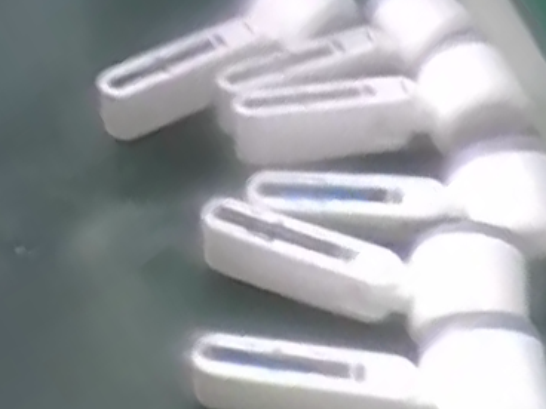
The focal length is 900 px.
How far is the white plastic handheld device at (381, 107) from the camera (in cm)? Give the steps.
Endpoints: (234, 148), (518, 82)
True size ≈ 16.7 cm
Apparent size = √((518 − 234)² + (148 − 82)²) = 292 px
Distance = focal length × true size / apparent size = 900 × 16.7 / 292 = 51.5 cm
